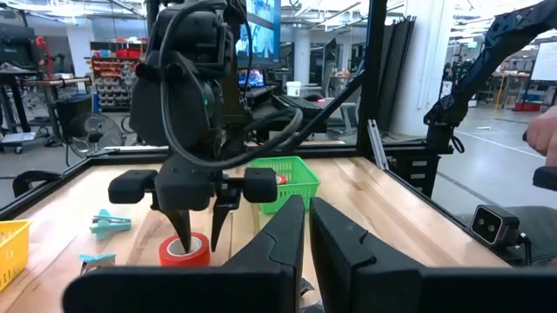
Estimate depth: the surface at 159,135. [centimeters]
Somewhere near 22.9 cm.
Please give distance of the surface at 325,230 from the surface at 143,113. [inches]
Roughly 7.8 in in a straight line.
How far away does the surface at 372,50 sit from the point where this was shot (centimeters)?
74.5 cm from the camera.
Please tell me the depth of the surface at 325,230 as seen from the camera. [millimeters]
About 80 mm from the camera.
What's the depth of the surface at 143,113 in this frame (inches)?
About 8.8 in.
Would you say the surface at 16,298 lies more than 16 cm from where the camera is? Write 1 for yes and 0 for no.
1
